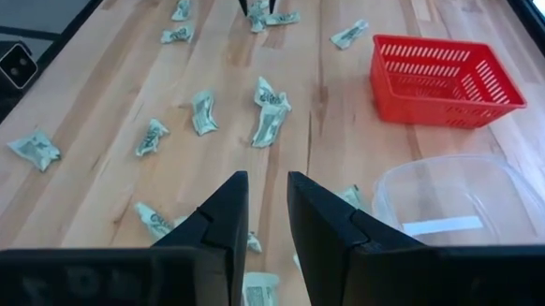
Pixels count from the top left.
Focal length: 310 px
For the small packet @ (34, 147), what's the left/right correction for the gripper in inches?

left: 9.6

Does the end effector need a leftward or rightward shift to align with the red basket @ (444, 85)?

right

If the gripper moves 10 inches in the direction it points, is it still short of the small packet @ (34, 147), or not? True or false?

false

Give the along-axis distance from the fingertip plane to the red basket. Measure in inches. Number only.

12.8

